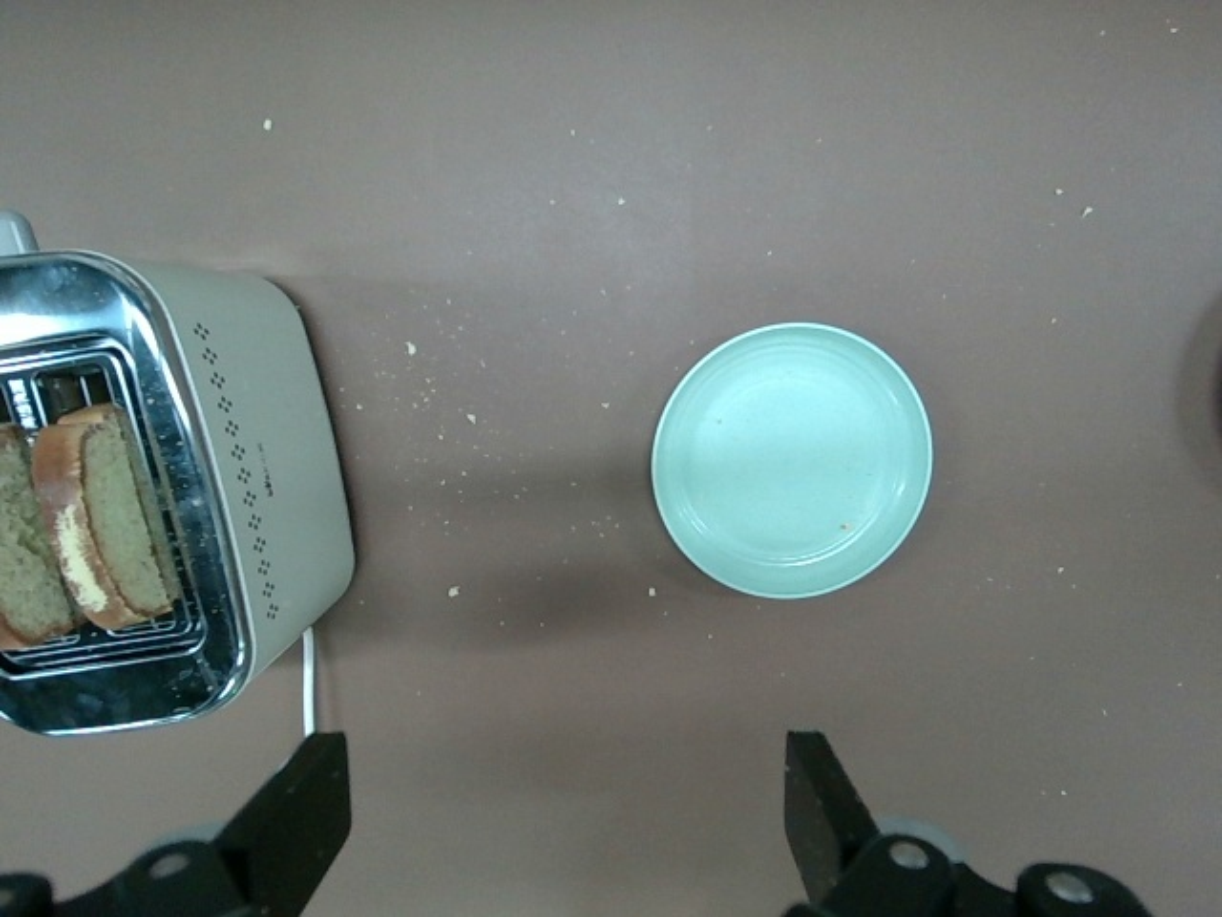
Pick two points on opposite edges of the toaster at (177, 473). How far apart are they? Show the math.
Real span ~ 24.4 cm
Opposite edges: (177, 266), (177, 721)
Span in pixels = 721 - 266 = 455 px
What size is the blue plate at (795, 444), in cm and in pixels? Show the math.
Real span ~ 19.8 cm
Opposite edges: (653, 460), (930, 460)
Span in pixels = 930 - 653 = 277 px
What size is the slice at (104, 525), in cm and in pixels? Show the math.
Real span ~ 10.1 cm
Opposite edges: (71, 413), (133, 621)
Span in pixels = sqrt((133 - 71)**2 + (621 - 413)**2) = 217 px
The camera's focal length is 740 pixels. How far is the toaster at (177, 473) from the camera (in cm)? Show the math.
Depth = focal length * real span / span in pixels = 740 * 24.4 / 455 = 39.7 cm
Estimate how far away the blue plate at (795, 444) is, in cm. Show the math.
Depth = focal length * real span / span in pixels = 740 * 19.8 / 277 = 52.9 cm
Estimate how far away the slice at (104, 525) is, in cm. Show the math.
Depth = focal length * real span / span in pixels = 740 * 10.1 / 217 = 34.4 cm
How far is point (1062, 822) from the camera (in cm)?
60.2
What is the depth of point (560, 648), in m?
0.57
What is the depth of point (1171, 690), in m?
0.58
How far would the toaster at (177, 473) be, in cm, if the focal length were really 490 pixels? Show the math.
Depth = focal length * real span / span in pixels = 490 * 24.4 / 455 = 26.3 cm
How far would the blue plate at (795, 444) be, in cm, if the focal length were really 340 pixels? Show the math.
Depth = focal length * real span / span in pixels = 340 * 19.8 / 277 = 24.3 cm
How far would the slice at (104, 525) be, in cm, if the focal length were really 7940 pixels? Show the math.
Depth = focal length * real span / span in pixels = 7940 * 10.1 / 217 = 369.6 cm
